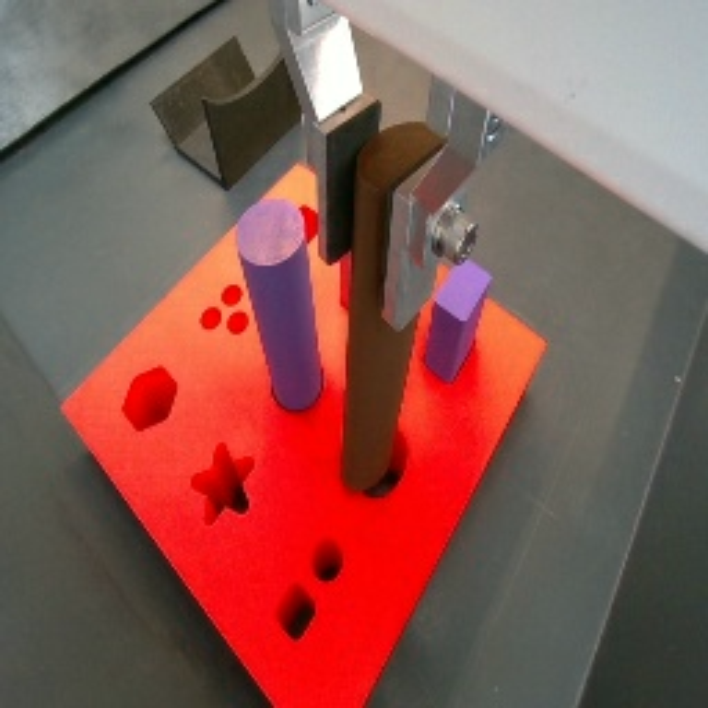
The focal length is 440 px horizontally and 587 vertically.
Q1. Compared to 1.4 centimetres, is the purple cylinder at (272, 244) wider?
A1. yes

